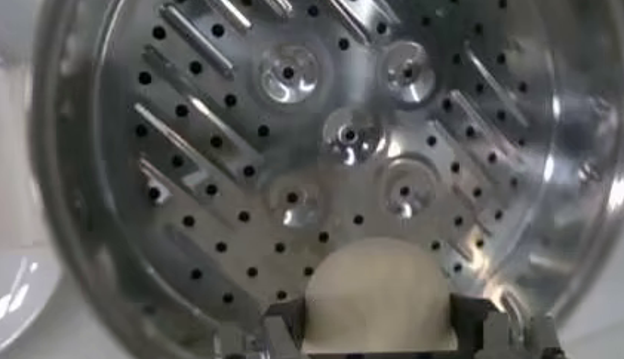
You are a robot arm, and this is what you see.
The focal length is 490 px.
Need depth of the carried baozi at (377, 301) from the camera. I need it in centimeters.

22.4 centimeters

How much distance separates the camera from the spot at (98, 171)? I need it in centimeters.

27.1 centimeters

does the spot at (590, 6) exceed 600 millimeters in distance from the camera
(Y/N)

N

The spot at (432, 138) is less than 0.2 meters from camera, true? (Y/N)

N

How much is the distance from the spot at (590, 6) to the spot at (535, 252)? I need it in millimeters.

149 millimeters

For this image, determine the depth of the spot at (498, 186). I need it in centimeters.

31.3 centimeters

